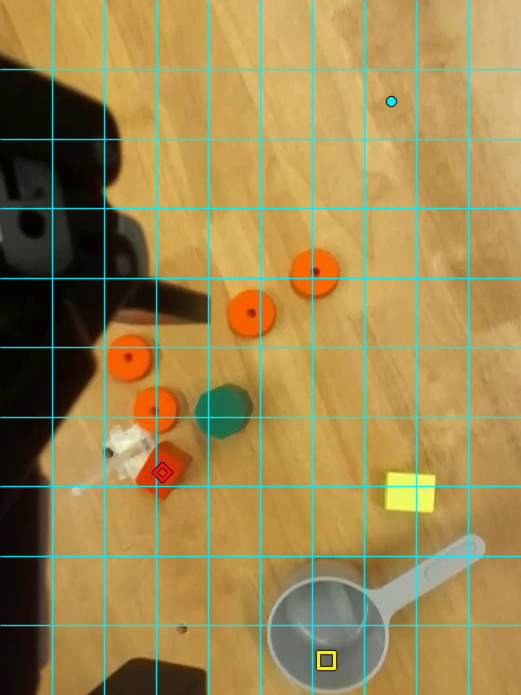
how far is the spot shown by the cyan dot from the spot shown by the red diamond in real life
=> 332 mm
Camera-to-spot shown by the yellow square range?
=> 480 mm
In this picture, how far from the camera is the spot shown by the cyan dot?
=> 490 mm
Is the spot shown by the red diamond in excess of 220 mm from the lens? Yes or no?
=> yes
